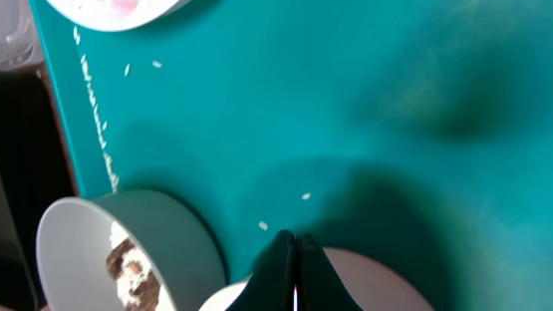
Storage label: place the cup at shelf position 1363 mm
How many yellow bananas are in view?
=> None
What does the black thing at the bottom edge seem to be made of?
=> It seems to be made of dark plastic or rubber.
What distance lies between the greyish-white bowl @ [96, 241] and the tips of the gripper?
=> 17.0cm
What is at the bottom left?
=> A pale cup or bowl with brown and white inside
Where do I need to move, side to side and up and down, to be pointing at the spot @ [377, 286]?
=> right by 3.4cm / down by 4.4cm
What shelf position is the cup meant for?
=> The cup is meant for shelf position 1363 mm.
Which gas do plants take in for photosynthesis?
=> Carbon dioxide
